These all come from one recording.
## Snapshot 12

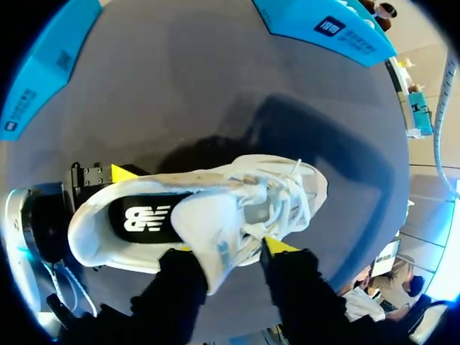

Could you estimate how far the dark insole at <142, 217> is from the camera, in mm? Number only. 149
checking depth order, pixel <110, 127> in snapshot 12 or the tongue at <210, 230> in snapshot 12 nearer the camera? tongue at <210, 230> in snapshot 12
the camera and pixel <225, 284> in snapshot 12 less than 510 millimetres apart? yes
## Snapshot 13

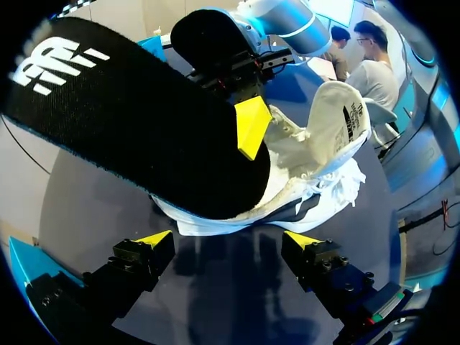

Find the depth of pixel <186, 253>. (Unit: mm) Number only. 173
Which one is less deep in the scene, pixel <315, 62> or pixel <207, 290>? pixel <207, 290>
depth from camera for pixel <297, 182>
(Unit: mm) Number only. 99
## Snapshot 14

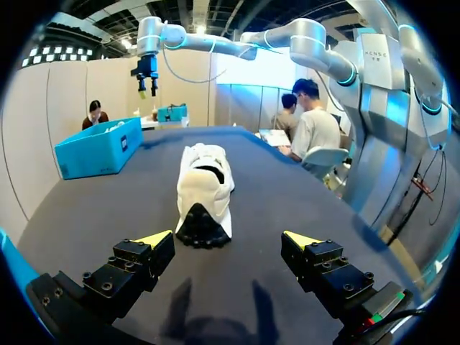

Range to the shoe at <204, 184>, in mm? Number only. 187
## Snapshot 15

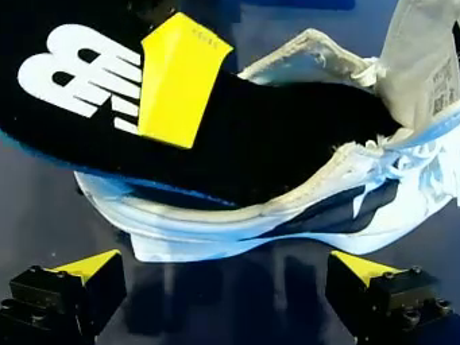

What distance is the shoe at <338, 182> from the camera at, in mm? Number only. 109
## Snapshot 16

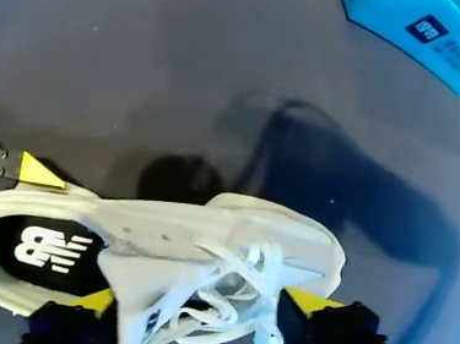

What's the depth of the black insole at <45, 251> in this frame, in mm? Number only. 139
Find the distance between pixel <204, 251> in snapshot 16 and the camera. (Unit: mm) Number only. 125
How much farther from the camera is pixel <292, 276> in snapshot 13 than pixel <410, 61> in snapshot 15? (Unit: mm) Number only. 53
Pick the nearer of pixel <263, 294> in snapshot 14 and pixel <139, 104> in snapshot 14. pixel <263, 294> in snapshot 14
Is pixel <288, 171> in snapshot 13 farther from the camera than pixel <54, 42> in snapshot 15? yes
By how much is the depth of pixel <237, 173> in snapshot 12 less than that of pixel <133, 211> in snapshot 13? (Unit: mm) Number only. 69
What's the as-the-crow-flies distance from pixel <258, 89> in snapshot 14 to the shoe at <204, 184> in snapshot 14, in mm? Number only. 2302
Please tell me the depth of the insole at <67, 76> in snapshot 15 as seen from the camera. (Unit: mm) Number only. 63
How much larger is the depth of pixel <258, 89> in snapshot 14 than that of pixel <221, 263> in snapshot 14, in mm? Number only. 1814
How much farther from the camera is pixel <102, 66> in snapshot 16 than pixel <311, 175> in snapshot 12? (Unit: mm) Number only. 30
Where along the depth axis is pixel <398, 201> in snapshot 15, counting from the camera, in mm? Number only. 155
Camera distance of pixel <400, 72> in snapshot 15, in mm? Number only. 116
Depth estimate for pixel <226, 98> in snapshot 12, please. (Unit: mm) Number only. 199
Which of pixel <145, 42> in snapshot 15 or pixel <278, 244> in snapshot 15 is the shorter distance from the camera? pixel <145, 42> in snapshot 15
